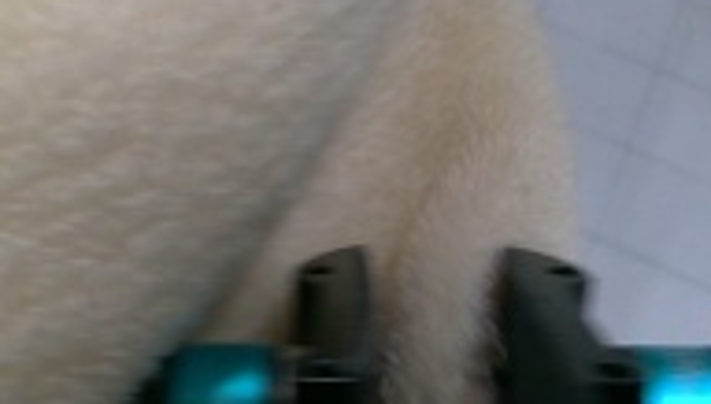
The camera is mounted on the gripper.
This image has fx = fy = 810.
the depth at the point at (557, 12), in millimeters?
around 151 millimeters

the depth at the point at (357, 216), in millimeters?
around 100 millimeters

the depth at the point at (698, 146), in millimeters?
around 137 millimeters

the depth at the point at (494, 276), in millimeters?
around 97 millimeters

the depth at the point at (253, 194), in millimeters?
around 96 millimeters

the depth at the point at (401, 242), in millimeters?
around 99 millimeters

